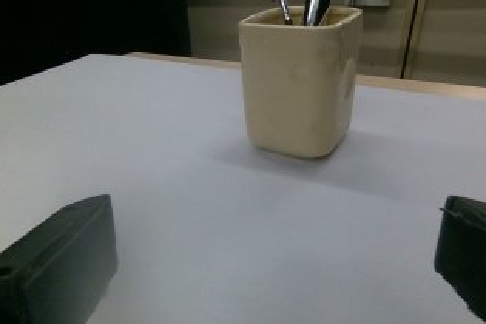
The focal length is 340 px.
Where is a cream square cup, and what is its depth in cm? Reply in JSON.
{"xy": [298, 57], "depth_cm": 23.8}
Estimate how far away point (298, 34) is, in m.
0.229
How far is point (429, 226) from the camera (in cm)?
21.7
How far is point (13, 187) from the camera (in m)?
0.295
